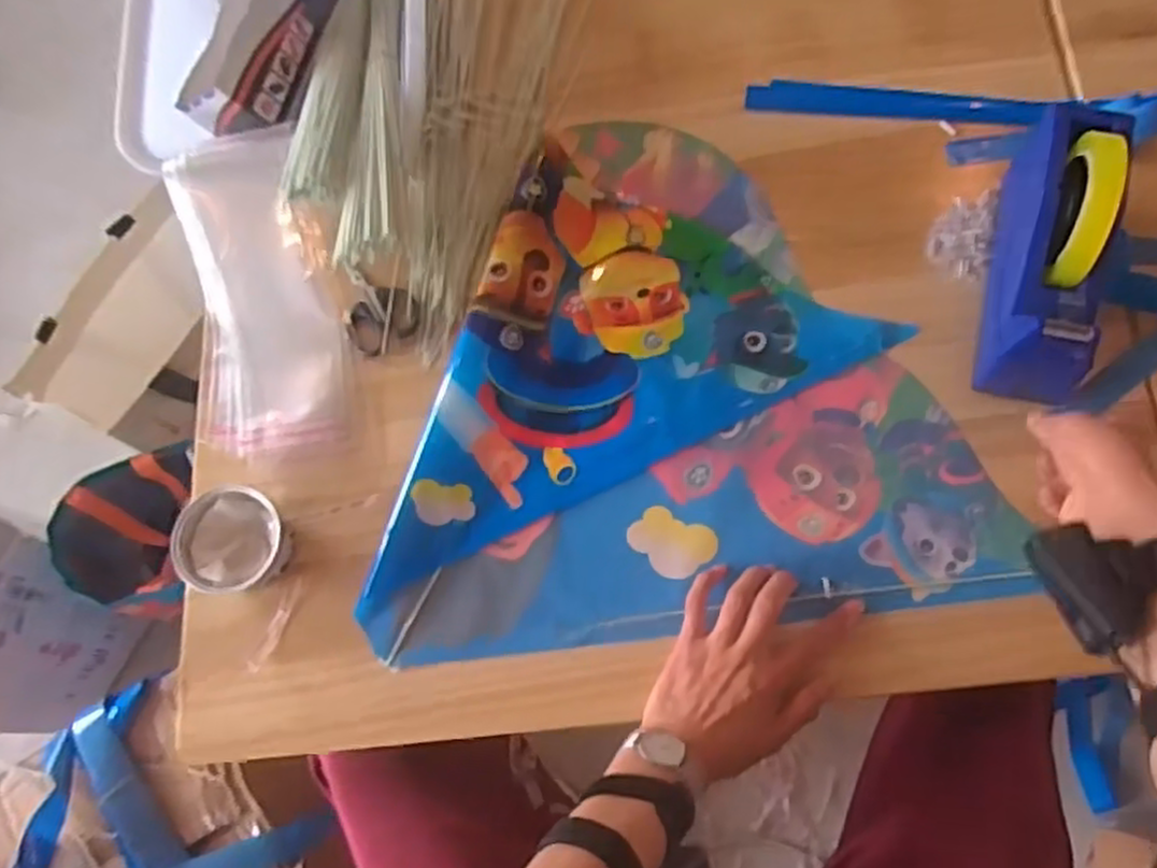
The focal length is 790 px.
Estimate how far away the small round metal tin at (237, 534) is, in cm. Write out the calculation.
Edge pixels: (170, 542), (289, 542)
Physical size ≈ 9.3 cm
Size in pixels = 289 − 170 = 119 px
Distance = focal length × physical size ÷ size in pixels = 790 × 9.3 ÷ 119 = 61.7 cm
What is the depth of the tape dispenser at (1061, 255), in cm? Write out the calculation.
Edge pixels: (1078, 102), (1021, 401)
Physical size ≈ 23.3 cm
Size in pixels = √((1078 − 1021)² + (401 − 102)²) = 304 px
Distance = focal length × physical size ÷ size in pixels = 790 × 23.3 ÷ 304 = 60.5 cm
